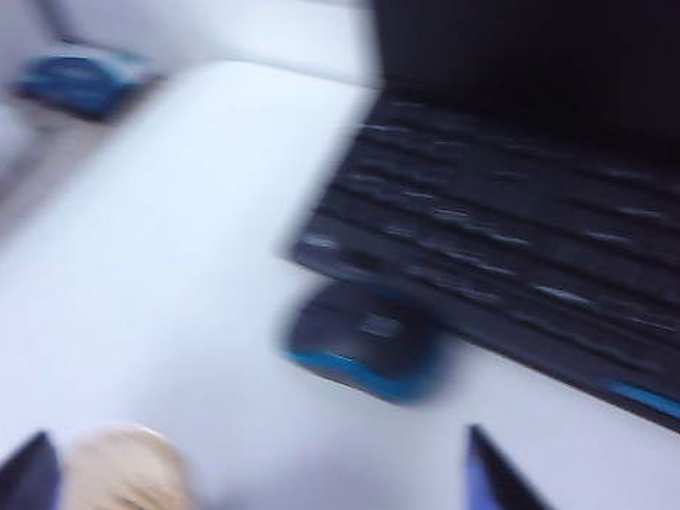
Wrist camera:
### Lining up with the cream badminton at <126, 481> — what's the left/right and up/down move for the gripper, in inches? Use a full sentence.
Pointing the fingers straight at the cream badminton at <126, 481> calls for a shift of 3.0 inches left and 6.6 inches down.

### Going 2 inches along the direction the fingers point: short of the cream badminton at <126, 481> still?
yes

